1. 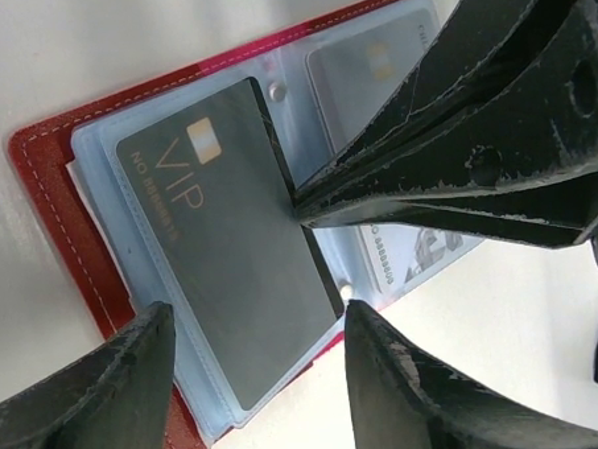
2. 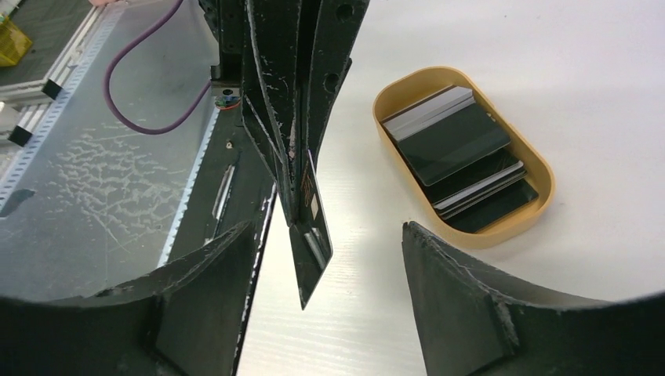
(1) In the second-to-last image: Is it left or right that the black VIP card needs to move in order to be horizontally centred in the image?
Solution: Right.
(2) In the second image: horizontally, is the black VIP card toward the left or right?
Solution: Right.
